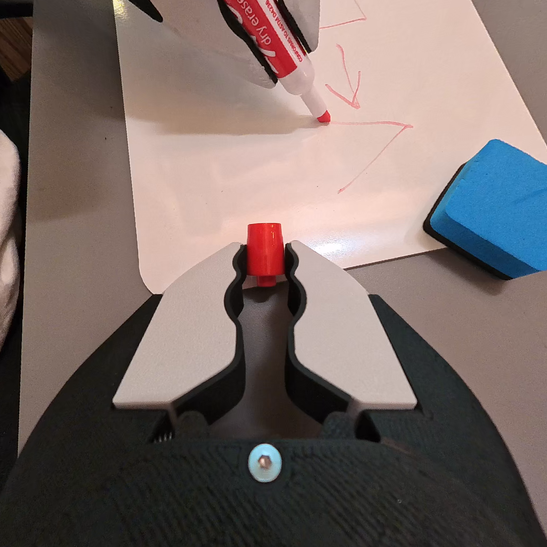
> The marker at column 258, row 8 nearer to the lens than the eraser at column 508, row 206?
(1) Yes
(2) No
1
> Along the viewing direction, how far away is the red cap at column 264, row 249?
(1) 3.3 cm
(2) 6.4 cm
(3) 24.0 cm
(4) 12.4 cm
4
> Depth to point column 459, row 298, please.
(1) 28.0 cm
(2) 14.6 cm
2
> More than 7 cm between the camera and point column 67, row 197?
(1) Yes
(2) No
1
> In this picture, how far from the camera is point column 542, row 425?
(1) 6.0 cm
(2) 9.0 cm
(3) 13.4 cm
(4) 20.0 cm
3
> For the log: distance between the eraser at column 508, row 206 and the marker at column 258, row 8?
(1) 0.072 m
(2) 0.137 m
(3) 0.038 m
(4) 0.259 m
2
